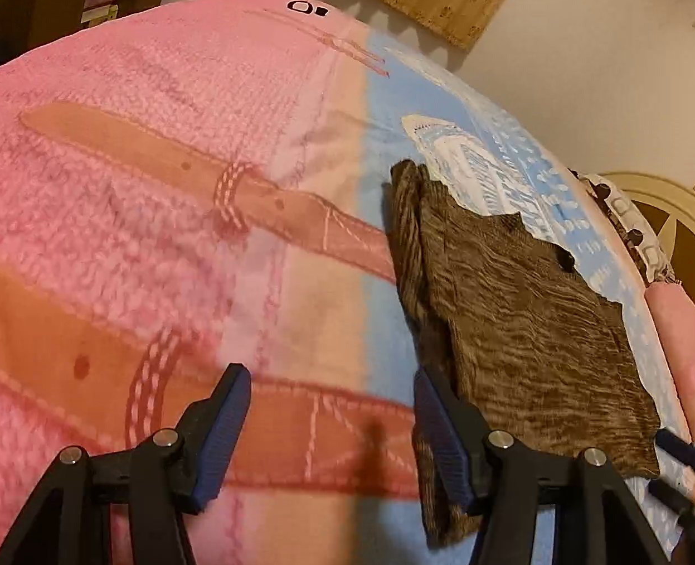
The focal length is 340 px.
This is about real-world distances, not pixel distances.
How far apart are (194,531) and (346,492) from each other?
59 mm

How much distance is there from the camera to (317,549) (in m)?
0.094

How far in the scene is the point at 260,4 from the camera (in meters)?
0.514

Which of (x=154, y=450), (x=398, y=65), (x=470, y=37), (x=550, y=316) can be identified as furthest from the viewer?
(x=470, y=37)

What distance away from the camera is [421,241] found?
0.213m

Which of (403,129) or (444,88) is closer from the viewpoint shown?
(403,129)

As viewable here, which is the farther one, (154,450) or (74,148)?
(74,148)

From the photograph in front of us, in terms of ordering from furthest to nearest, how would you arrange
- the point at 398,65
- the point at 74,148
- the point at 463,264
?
the point at 398,65 > the point at 463,264 > the point at 74,148

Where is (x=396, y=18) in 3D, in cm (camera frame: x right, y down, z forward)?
(31.4, -156.5, 157.9)

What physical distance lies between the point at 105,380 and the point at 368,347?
11.6cm

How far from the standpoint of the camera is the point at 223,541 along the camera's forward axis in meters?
0.081

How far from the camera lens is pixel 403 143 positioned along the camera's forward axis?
0.331m

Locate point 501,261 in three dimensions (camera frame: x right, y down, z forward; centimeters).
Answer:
(12.8, -1.7, 26.4)

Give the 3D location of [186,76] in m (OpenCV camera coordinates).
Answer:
(-0.124, -0.162, 0.212)

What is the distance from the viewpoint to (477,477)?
6.6 centimetres

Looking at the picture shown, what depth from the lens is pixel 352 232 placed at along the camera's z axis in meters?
0.208

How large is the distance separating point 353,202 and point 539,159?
36.06 inches

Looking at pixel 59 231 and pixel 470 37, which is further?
pixel 470 37

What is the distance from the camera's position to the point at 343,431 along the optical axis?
12.9cm

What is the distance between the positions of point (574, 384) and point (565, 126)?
8.403 feet

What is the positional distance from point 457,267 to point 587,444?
0.177 metres

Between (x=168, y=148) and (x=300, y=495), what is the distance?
17.9cm

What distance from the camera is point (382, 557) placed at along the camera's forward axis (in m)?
0.102
